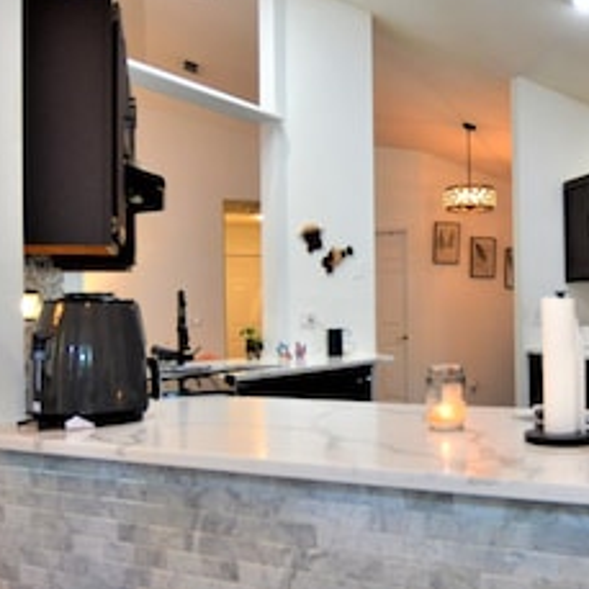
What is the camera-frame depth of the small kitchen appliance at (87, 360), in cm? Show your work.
Opposite edges: (94, 292), (95, 425)
True size across the line of sight ≈ 33.3 cm
Size in the image = sqrt((95 - 94)^2 + (425 - 292)^2) = 133 px
Focal length ≈ 790 px
Depth = focal length * true size / size in the image = 790 * 33.3 / 133 = 197.8 cm
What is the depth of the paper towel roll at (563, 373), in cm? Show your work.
Opposite edges: (560, 293), (563, 436)
True size across the line of sight ≈ 27.4 cm
Size in the image = sqrt((563 - 560)^2 + (436 - 293)^2) = 143 px
Depth = focal length * true size / size in the image = 790 * 27.4 / 143 = 151.4 cm
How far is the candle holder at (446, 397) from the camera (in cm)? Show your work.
Opposite edges: (446, 363), (446, 431)
True size across the line of sight ≈ 15.2 cm
Size in the image = 431 - 363 = 68 px
Depth = focal length * true size / size in the image = 790 * 15.2 / 68 = 176.6 cm
